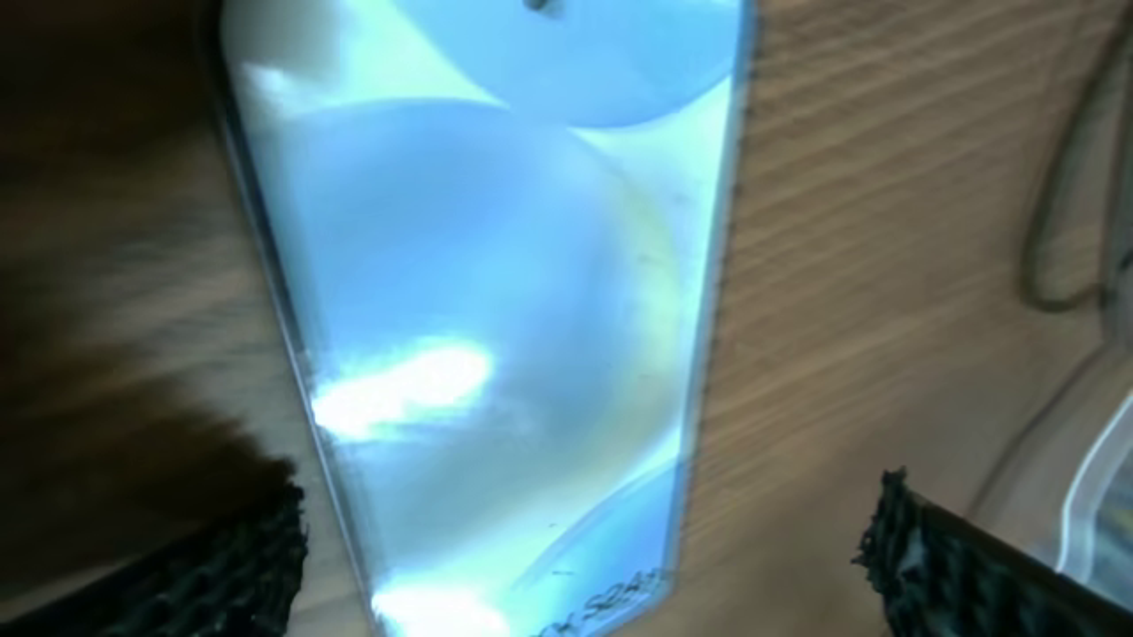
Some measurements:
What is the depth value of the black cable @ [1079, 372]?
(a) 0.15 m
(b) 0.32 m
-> (b)
